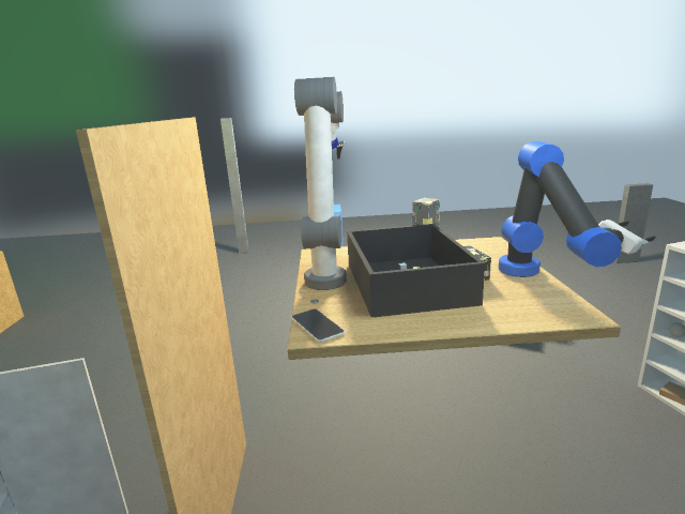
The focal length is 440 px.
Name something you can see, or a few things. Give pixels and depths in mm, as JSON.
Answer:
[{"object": "phone", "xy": [318, 326], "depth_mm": 1082}]

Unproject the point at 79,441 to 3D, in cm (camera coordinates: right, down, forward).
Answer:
(-91.6, 64.4, 152.6)

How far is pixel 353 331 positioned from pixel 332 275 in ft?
0.952

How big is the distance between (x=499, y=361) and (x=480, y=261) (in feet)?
5.236

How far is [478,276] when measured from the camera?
1.129 meters

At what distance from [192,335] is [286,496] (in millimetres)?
830

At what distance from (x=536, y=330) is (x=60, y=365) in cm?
144.4

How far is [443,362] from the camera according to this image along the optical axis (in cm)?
253.0

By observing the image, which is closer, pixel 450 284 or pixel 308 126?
pixel 450 284

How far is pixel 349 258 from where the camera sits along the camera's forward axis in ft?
4.798

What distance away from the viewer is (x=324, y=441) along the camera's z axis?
198.7 centimetres

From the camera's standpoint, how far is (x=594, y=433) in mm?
1950

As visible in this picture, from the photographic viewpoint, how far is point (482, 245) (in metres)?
1.618

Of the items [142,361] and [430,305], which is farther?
[430,305]

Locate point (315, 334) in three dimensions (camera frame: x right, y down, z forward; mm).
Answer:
(-65, 185, 1043)

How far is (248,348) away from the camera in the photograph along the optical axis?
2788 millimetres

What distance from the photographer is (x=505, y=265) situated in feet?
4.393

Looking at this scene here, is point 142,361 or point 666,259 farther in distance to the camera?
point 666,259
